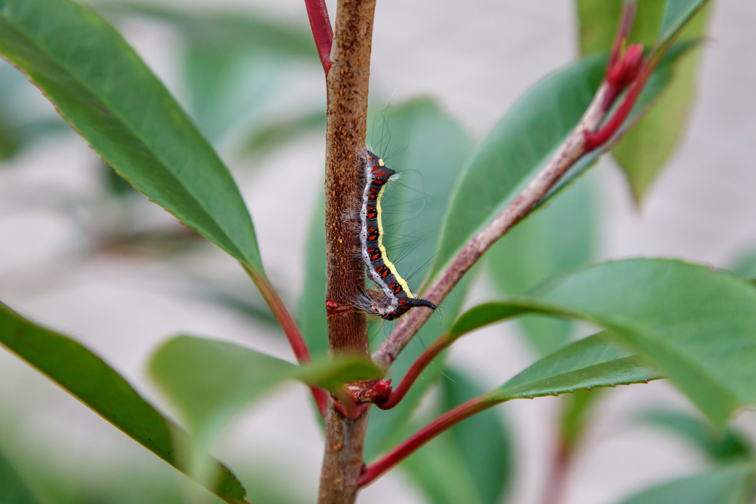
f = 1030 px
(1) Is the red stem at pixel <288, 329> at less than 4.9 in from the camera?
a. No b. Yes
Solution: a
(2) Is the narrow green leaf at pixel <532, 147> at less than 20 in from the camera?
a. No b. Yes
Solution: b
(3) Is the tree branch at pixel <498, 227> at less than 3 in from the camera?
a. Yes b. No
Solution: b
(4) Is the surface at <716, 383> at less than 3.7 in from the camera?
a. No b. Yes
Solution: a
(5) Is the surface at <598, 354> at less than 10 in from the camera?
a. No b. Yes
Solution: b
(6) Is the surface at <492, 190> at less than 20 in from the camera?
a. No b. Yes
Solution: b
